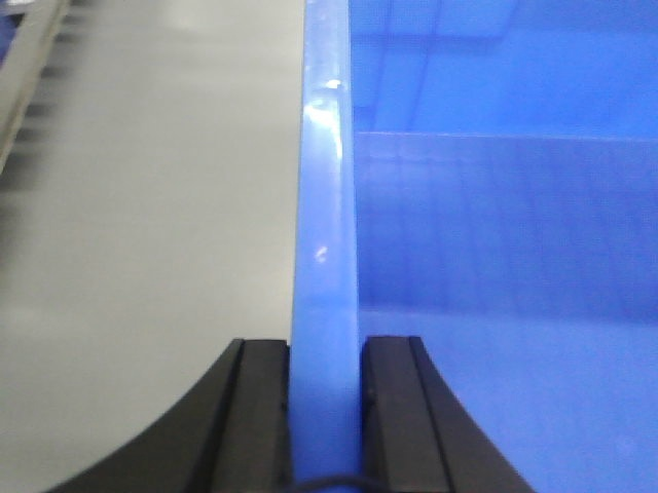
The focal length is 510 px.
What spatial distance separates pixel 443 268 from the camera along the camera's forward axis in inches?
11.93

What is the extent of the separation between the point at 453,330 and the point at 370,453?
0.727ft

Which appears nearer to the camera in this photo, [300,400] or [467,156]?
[300,400]

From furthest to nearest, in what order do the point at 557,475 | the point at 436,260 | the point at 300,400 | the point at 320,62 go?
the point at 436,260 > the point at 557,475 > the point at 320,62 > the point at 300,400

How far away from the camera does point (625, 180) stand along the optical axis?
0.336 meters

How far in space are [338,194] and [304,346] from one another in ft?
0.116

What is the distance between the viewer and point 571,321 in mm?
266

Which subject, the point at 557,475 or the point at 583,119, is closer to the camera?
the point at 557,475

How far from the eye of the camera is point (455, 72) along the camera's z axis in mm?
308

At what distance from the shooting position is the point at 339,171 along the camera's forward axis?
120 millimetres

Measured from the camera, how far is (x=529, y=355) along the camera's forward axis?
271 mm

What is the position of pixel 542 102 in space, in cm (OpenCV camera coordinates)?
(14.7, -8.0, 33.3)

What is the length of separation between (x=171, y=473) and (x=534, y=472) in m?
0.245

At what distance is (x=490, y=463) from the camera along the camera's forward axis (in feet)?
0.237

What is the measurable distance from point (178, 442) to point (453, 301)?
0.246 meters

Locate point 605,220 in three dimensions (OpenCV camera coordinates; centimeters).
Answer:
(18.6, -0.3, 33.0)

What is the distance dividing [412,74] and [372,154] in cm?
5.7

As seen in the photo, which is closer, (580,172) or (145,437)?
(145,437)

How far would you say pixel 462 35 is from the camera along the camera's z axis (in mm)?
289

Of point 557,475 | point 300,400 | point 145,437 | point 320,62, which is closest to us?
point 145,437

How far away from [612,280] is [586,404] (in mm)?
76

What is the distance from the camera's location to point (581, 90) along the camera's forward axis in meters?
0.328

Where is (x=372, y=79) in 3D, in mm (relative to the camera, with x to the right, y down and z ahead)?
(35, -89, 314)
